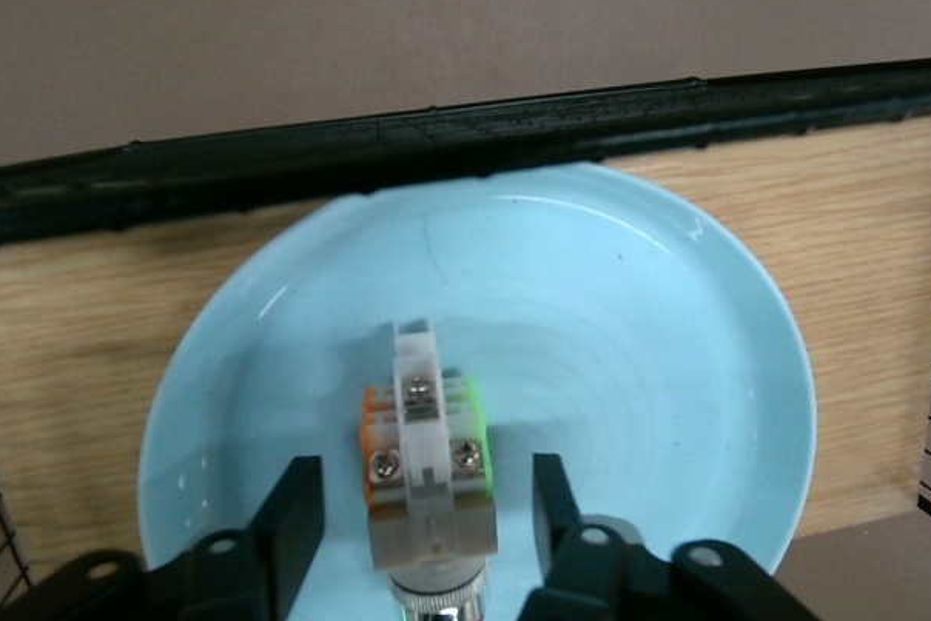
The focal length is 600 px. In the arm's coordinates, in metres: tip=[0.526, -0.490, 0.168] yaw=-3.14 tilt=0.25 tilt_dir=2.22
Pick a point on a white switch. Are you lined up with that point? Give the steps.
White switch: at (426, 455)
Where the gripper would land: (428, 485)
Gap right in the picture ~ -0.002 m
Gap up in the picture ~ 0.023 m
Picture right, in the arm's axes = (cos(yaw), sin(yaw)) = (cos(-3.14), sin(-3.14)) = (-1.000, -0.002)
Picture up, in the arm's axes = (-sin(yaw), cos(yaw)) = (0.002, -1.000)
Move = gap right * picture right + gap up * picture up = -0.002 * (-1.000, -0.002) + 0.023 * (0.002, -1.000) = (0.002, -0.023) m
New position = tip + move = (0.526, -0.490) + (0.002, -0.023) = (0.528, -0.513) m
Length of the move = sqrt(0.002**2 + (-0.023)**2) = 0.023 m
Lined up (within 0.02 m)? 0.023 >= 0.02, so no
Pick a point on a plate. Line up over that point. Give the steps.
Plate: at (648, 328)
Where the gripper would land: (428, 485)
Gap right in the picture ~ 0.069 m
Gap up in the picture ~ 0.034 m
Picture right, in the arm's axes = (cos(yaw), sin(yaw)) = (cos(-3.14), sin(-3.14)) = (-1.000, -0.002)
Picture up, in the arm's axes = (-sin(yaw), cos(yaw)) = (0.002, -1.000)
Move = gap right * picture right + gap up * picture up = 0.069 * (-1.000, -0.002) + 0.034 * (0.002, -1.000) = (-0.069, -0.034) m
New position = tip + move = (0.526, -0.490) + (-0.069, -0.034) = (0.457, -0.524) m
Length of the move = sqrt((-0.069)**2 + (-0.034)**2) = 0.077 m
Lined up to begin with (within 0.02 m)? 0.077 >= 0.02, so no
